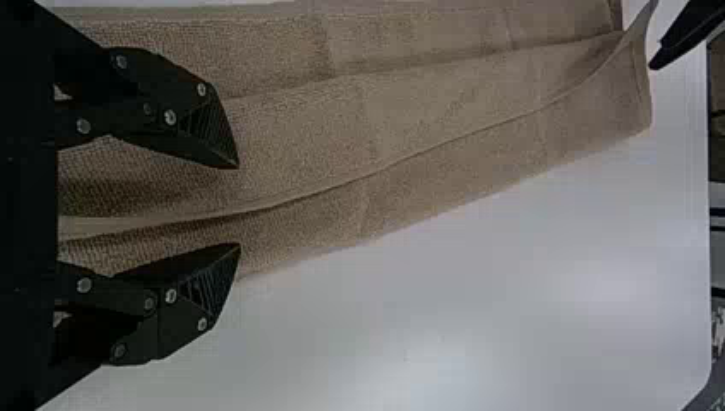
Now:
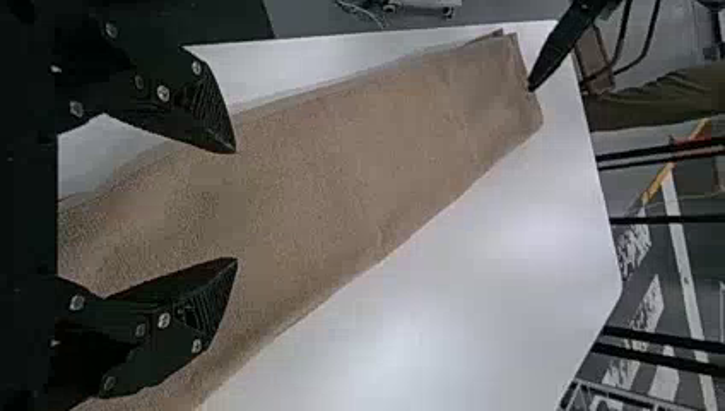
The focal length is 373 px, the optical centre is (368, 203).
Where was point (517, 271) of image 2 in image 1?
[561, 313]
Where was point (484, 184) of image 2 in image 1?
[541, 183]
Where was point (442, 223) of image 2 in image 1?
[463, 218]
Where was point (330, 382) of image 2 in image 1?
[229, 394]
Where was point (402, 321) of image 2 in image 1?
[368, 336]
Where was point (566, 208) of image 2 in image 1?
[654, 249]
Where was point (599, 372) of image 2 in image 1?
out of view
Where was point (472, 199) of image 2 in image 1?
[518, 199]
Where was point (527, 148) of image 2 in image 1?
[615, 154]
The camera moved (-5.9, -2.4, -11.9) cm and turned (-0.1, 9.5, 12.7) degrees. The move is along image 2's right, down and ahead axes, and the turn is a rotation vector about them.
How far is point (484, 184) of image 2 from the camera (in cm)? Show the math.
Same point in image 1: (541, 183)
Lens distortion: small
With the camera's turn undone = (541, 183) rotated by (0.1, -9.5, -12.7) degrees = (463, 155)
Parallax in y = 155 − 184 = -29 px
Pixels from centre = 155 − 203 = -48 px
Depth = (focal length × move down − pixels from centre × move ahead) / parallax = (373 × (-2.4) − (-48) × (-11.9)) / (-29) = (-895.2 − 571.2) / (-29) = -1466.4 / (-29) = 50.6 cm
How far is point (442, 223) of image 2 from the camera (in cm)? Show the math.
Same point in image 1: (463, 218)
Lens distortion: small
With the camera's turn undone = (463, 218) rotated by (0.1, -9.5, -12.7) degrees = (401, 203)
Parallax in x = 401 − 442 = -41 px
Pixels from centre = 401 − 368 = 33 px
Depth = (focal length × move right − pixels from centre × move ahead) / parallax = (373 × (-5.9) − 33 × (-11.9)) / (-41) = (-2200.7 − (-392.7)) / (-41) = -1808 / (-41) = 44.1 cm
